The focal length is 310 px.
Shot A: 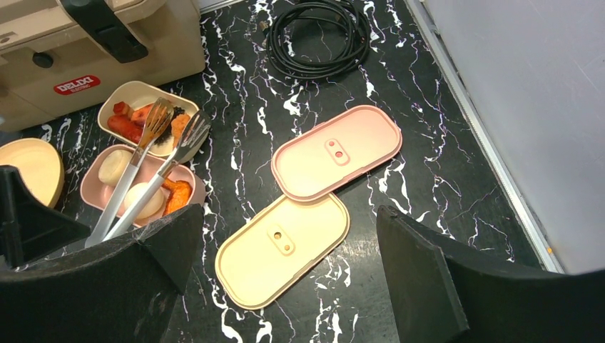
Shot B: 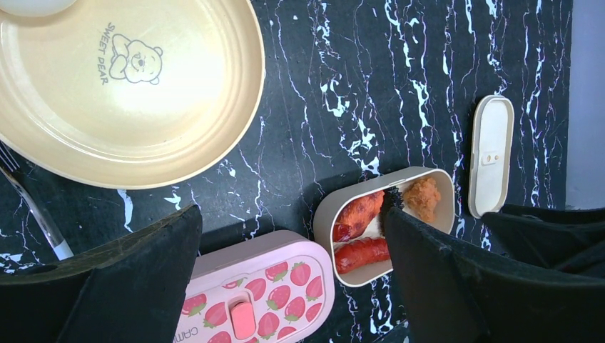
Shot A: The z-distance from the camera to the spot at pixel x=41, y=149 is fifty-four centimetres.
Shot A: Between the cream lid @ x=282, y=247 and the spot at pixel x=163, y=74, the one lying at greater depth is the spot at pixel x=163, y=74.
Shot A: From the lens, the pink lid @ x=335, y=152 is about forty-four centimetres away.
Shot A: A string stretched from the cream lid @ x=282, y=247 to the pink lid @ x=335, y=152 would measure fifteen centimetres.
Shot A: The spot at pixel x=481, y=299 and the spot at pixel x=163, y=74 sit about fifty-eight centimetres from each other.
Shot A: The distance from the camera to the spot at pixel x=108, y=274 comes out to eight centimetres.
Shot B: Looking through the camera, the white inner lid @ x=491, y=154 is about forty-seven centimetres away.
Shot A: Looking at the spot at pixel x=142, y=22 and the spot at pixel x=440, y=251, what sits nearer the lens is the spot at pixel x=440, y=251.
